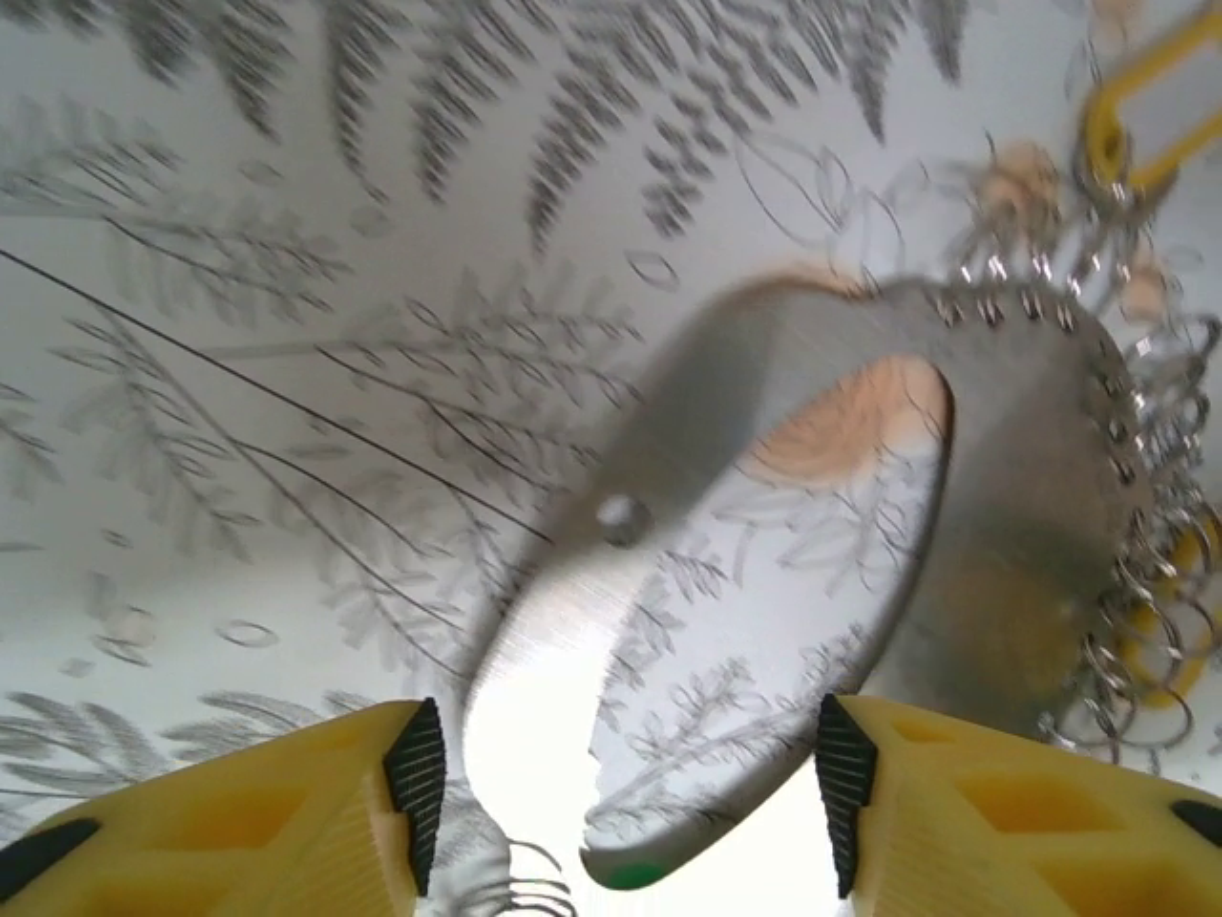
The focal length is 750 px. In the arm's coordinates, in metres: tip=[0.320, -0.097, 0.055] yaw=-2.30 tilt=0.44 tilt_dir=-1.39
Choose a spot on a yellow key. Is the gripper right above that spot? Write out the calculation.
Yellow key: pixel (1146, 96)
Going straight down, the gripper lands at: (565, 629)
Offset right in the image ≈ 0.121 m
Offset up in the image ≈ 0.100 m
Image right, in the arm's axes = (cos(yaw), sin(yaw)) = (cos(-2.30), sin(-2.30)) = (-0.666, -0.746)
Image up, in the arm's axes = (-sin(yaw), cos(yaw)) = (0.746, -0.666)
Move = offset right × image right + offset up × image up = 0.121 × (-0.666, -0.746) + 0.100 × (0.746, -0.666) = (-0.006, -0.157) m
New position = tip + move = (0.320, -0.097) + (-0.006, -0.157) = (0.314, -0.254) m
Distance to move = √((-0.006)² + (-0.157)²) = 0.157 m
Lined up (within 0.02 m)? 0.157 ≥ 0.02, so no
